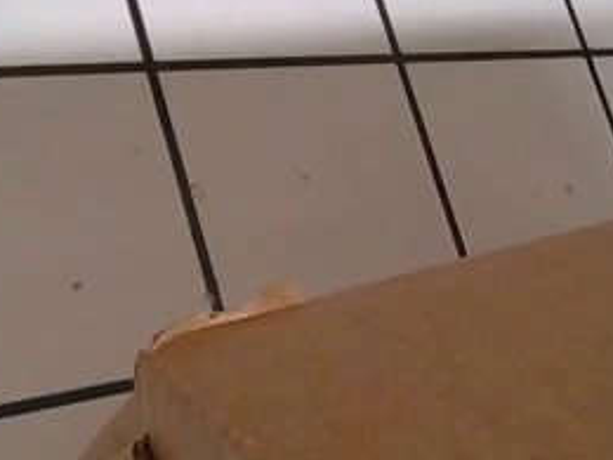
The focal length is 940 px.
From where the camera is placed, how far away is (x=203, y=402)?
0.307 ft

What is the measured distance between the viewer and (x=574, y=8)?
418mm

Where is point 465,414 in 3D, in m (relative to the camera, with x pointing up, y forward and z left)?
(-0.019, 0.095, -0.016)

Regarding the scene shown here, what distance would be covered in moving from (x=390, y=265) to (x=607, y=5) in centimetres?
18.5

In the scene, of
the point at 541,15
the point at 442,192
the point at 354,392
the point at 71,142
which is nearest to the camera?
the point at 354,392

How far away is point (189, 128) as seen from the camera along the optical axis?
11.97 inches

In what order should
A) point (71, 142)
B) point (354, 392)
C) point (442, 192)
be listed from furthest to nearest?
point (442, 192), point (71, 142), point (354, 392)

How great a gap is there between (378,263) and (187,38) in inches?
3.84

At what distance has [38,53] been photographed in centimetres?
28.9

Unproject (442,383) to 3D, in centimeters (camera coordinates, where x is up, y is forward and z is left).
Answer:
(-1.7, 10.1, -1.5)

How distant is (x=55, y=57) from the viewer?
0.291 m

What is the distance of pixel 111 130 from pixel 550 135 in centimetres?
18.1

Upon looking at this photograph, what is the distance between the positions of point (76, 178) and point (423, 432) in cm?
20.7

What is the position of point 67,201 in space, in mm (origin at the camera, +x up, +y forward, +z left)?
(8, 275, 70)

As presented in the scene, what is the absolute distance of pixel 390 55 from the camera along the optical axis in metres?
0.357

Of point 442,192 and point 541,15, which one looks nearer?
point 442,192

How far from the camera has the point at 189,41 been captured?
317 mm

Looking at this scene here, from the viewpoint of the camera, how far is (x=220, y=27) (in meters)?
0.325

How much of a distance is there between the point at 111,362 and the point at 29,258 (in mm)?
38

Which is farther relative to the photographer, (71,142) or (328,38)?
(328,38)

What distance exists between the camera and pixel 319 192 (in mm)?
319

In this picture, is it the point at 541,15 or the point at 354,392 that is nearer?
the point at 354,392

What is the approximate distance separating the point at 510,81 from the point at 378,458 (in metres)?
0.316
